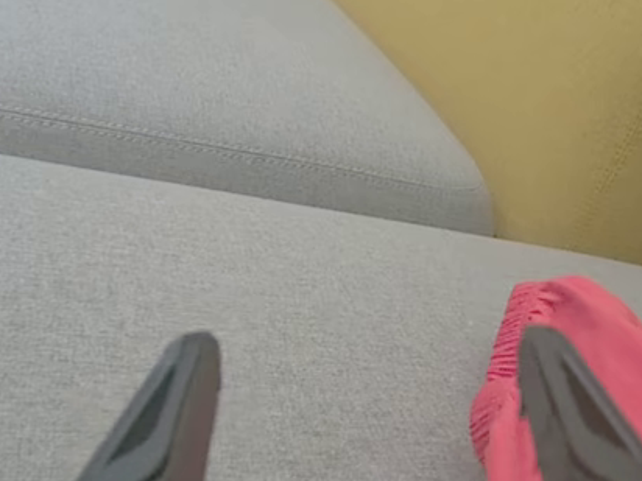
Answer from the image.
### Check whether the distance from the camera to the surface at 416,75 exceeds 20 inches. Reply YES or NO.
YES

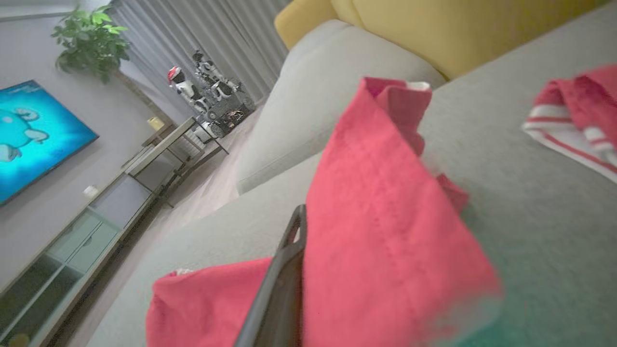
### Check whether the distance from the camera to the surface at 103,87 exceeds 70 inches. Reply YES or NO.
YES

